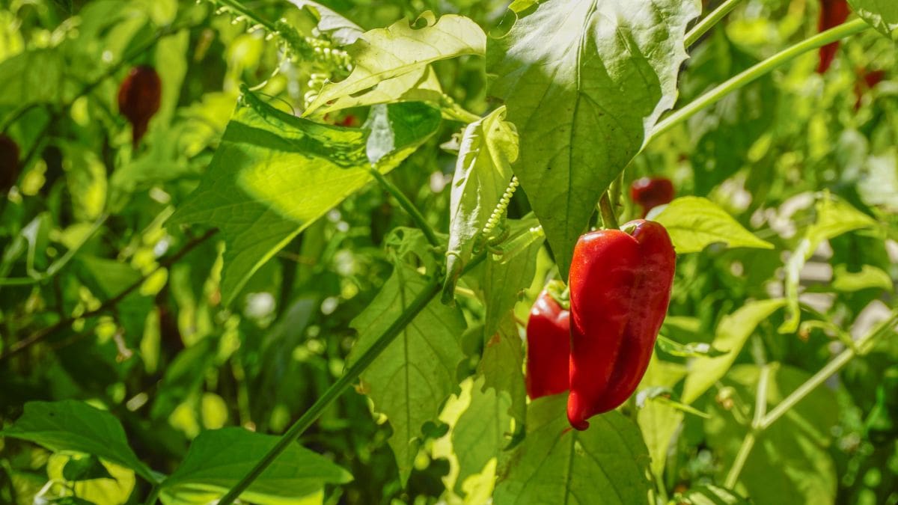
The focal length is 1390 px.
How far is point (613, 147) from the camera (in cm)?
47.8
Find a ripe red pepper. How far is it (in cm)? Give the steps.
Position in the image: (616, 313)
Edges: (585, 428), (637, 219)
Apparent size = sqrt((637 - 585)**2 + (428 - 219)**2) = 215 px
Real size ~ 8.5 cm
Depth = focal length * real size / apparent size = 1390 * 8.5 / 215 = 55.0 cm
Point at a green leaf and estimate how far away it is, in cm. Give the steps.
Position in the image: (287, 179)
Edges: (171, 222), (425, 106)
Apparent size = sqrt((425 - 171)**2 + (222 - 106)**2) = 279 px
Real size ~ 12.3 cm
Depth = focal length * real size / apparent size = 1390 * 12.3 / 279 = 61.3 cm
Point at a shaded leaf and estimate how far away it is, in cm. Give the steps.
Position in the image: (408, 358)
Edges: (403, 481), (408, 267)
Apparent size = sqrt((408 - 403)**2 + (481 - 267)**2) = 214 px
Real size ~ 9.6 cm
Depth = focal length * real size / apparent size = 1390 * 9.6 / 214 = 62.4 cm
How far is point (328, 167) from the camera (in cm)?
61.4
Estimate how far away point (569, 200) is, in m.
0.478
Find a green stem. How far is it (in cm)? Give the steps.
Position in the image: (757, 72)
Edges: (646, 141), (859, 19)
Apparent size = sqrt((859 - 646)**2 + (141 - 19)**2) = 245 px
Real size ~ 10.4 cm
Depth = focal length * real size / apparent size = 1390 * 10.4 / 245 = 59.0 cm
